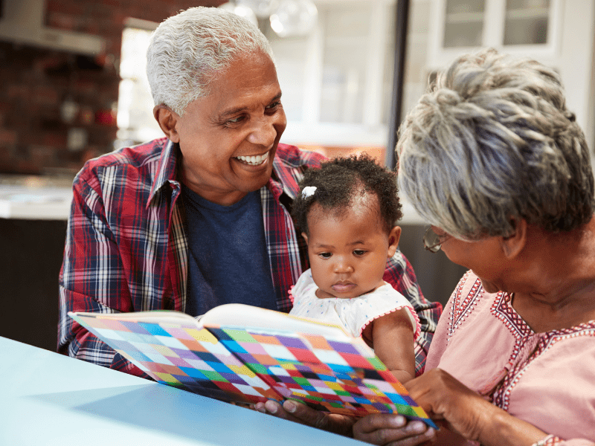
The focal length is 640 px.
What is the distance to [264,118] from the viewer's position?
1619mm

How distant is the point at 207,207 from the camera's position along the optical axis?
176cm

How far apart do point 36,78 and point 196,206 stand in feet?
16.0

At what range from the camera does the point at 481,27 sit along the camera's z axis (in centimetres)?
558

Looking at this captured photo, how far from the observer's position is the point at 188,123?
1.64 m

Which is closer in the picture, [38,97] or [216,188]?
[216,188]

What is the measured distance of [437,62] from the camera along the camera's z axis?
18.7ft

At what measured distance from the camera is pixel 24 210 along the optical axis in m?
2.55

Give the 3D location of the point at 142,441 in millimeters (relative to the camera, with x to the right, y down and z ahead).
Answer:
(-200, 283, 823)

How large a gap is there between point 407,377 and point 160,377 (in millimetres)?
471

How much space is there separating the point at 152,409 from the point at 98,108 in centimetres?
584

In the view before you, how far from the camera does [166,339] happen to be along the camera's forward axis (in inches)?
37.2

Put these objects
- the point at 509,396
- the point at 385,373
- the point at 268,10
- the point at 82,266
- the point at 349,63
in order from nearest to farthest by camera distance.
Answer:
1. the point at 385,373
2. the point at 509,396
3. the point at 82,266
4. the point at 268,10
5. the point at 349,63

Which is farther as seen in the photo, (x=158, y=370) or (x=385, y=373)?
(x=158, y=370)

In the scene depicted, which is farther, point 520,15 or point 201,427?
point 520,15

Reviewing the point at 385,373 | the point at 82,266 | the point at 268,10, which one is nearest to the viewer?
the point at 385,373

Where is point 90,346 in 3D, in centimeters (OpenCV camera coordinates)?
(-49, 29, 150)

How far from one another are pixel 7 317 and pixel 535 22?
455 centimetres

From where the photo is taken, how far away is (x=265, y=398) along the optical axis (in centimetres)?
110

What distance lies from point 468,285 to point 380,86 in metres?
5.45

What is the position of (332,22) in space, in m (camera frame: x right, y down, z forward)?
(0.37, -2.12, 6.71)

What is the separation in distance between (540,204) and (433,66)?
5.15 meters

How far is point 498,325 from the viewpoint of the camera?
1.06m
